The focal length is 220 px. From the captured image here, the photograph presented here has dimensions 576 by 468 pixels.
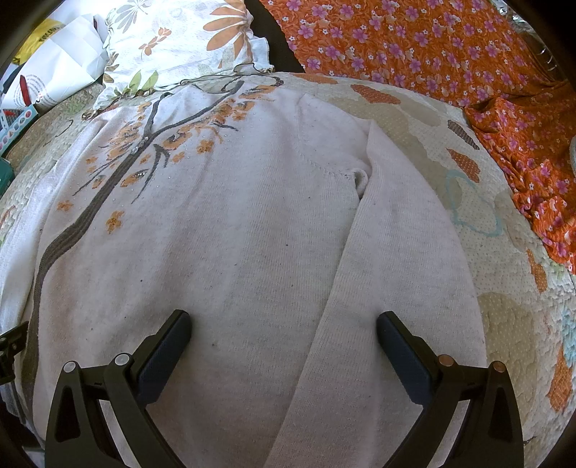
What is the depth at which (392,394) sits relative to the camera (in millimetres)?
82

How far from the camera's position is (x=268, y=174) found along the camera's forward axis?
153mm

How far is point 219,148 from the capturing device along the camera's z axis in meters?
0.169

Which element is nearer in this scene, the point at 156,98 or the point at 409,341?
the point at 409,341

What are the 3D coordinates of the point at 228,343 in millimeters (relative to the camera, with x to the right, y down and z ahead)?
(-26, 45, 94)

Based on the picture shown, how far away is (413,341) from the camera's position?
0.240 ft

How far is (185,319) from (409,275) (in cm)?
12.1

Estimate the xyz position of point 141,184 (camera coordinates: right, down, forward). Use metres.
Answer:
(-0.117, -0.052, 0.149)

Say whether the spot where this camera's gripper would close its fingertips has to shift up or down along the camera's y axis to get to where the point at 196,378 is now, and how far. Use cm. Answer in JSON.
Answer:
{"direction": "down", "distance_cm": 2.4}

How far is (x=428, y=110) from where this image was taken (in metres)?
0.275

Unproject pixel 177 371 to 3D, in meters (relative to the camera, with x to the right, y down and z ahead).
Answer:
(-0.051, 0.059, 0.084)

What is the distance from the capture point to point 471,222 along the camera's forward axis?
0.156 m

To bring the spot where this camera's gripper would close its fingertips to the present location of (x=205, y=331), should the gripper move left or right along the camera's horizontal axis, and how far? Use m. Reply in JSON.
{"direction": "left", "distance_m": 0.039}

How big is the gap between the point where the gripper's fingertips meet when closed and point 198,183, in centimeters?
10.6

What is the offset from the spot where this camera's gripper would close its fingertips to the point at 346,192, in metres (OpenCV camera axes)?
(0.040, -0.073, 0.011)

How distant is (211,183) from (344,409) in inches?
6.26

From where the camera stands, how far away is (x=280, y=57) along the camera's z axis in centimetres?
34.4

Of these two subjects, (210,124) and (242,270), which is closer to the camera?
(242,270)

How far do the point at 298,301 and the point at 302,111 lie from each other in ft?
0.681

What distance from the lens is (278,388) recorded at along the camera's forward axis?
8.4 cm

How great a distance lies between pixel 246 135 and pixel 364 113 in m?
0.165

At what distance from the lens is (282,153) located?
16.8 centimetres

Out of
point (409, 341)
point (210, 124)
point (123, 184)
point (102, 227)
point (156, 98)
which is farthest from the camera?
point (156, 98)

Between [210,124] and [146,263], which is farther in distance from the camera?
[210,124]

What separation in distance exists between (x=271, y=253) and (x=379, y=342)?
74 millimetres

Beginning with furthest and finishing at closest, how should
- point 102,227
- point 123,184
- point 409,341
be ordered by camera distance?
point 123,184 → point 102,227 → point 409,341

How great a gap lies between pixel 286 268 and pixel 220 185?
0.077m
